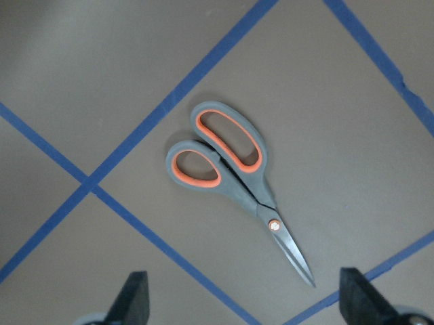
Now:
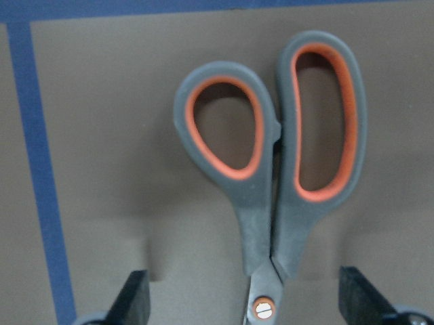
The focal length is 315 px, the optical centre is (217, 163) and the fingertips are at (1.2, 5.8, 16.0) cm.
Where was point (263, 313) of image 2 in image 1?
[275, 227]
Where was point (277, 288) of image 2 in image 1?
[273, 213]
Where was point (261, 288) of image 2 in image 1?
[266, 217]
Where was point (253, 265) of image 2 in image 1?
[254, 211]
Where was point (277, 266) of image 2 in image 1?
[266, 204]
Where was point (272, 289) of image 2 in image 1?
[271, 214]
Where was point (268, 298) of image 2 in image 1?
[273, 219]
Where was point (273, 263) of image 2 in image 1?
[262, 204]
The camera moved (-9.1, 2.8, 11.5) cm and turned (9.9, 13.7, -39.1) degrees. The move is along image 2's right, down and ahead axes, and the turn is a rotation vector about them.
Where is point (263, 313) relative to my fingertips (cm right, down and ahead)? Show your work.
In image 1: (275, 227)
Lens distortion: small
Corrected for the turn = (275, 227) rotated by (-9.9, -13.7, 39.1) degrees = (131, 281)
Parallax in x = 131 - 263 = -132 px
Pixels from centre = 131 - 217 = -86 px
Depth = (focal length * move right - pixels from centre * move ahead) / parallax = (315 * (-9.1) - (-86) * 11.5) / (-132) = (-2866.5 - (-989)) / (-132) = -1877.5 / (-132) = 14.2 cm
Right of the camera = (x - centre x) * depth / focal length = (263 - 217) * 14.2 / 315 = 2.1 cm
Down from the camera = (y - centre y) * depth / focal length = (313 - 163) * 14.2 / 315 = 6.8 cm
From the fingertips = (right, down, depth) - fingertips = (2.1, 6.8, 14.2) - (1.2, 5.8, 16.0) = (0.9, 1.0, -1.8) cm
Between the fingers? yes
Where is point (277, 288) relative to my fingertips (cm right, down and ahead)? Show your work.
In image 1: (273, 213)
Lens distortion: small
Corrected for the turn = (273, 213) rotated by (-9.9, -13.7, 39.1) degrees = (139, 267)
Parallax in x = 139 - 277 = -138 px
Pixels from centre = 139 - 217 = -78 px
Depth = (focal length * move right - pixels from centre * move ahead) / parallax = (315 * (-9.1) - (-78) * 11.5) / (-138) = (-2866.5 - (-897)) / (-138) = -1969.5 / (-138) = 14.3 cm
Right of the camera = (x - centre x) * depth / focal length = (277 - 217) * 14.3 / 315 = 2.7 cm
Down from the camera = (y - centre y) * depth / focal length = (288 - 163) * 14.3 / 315 = 5.7 cm
From the fingertips = (right, down, depth) - fingertips = (2.7, 5.7, 14.3) - (1.2, 5.8, 16.0) = (1.5, -0.1, -1.7) cm
Between the fingers? yes
